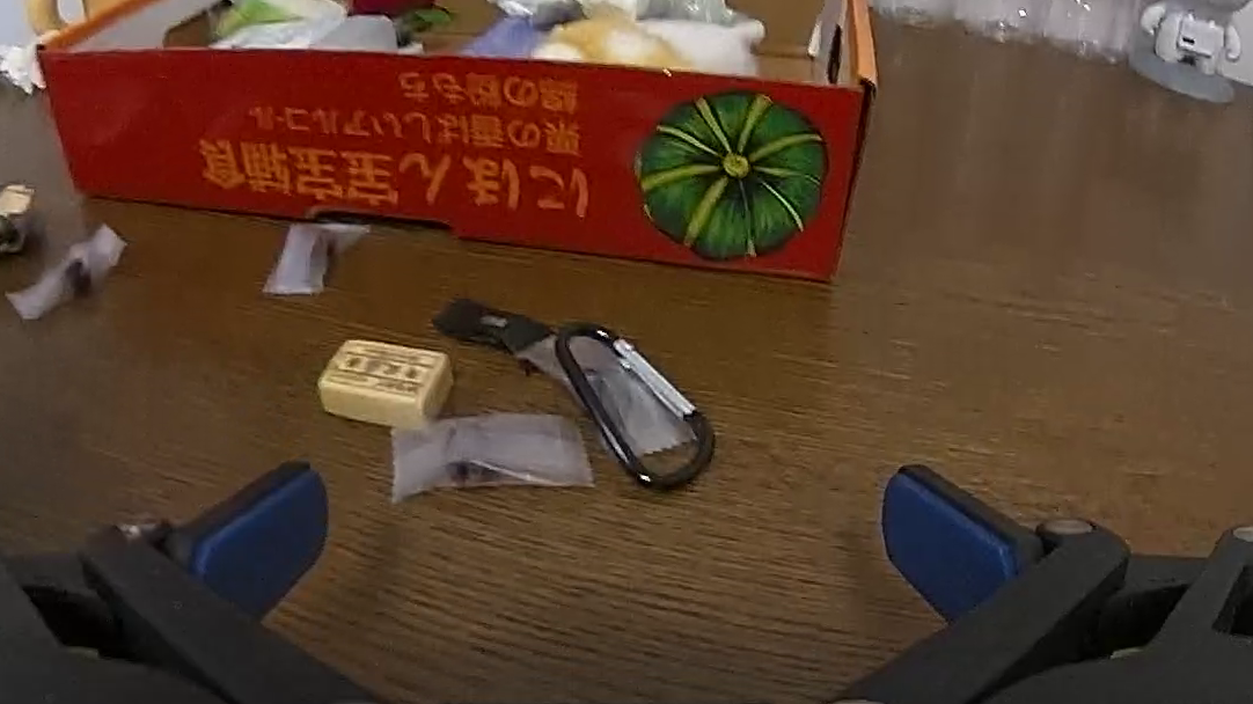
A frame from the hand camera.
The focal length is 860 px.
Query: Between the black carabiner at (616, 344) and the box at (674, 167), what's the distance (mm)?
Result: 66
Query: Of the two, the black carabiner and the box at (674, 167), which one is farther back?
Result: box
Query: How much does the black carabiner measure along its longest side (mm)?
Result: 54
